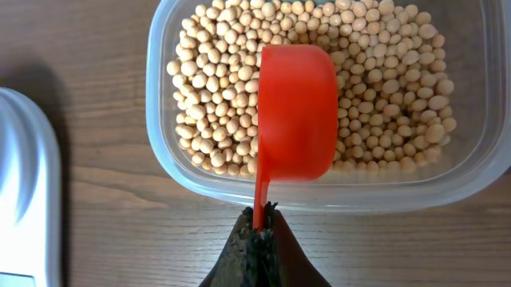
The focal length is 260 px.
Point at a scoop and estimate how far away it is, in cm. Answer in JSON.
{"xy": [297, 110], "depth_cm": 9.6}
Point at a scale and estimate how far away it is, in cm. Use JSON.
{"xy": [29, 150], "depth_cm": 20.5}
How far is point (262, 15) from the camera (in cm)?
13.8
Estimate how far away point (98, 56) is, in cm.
23.0
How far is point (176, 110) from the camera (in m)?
0.136
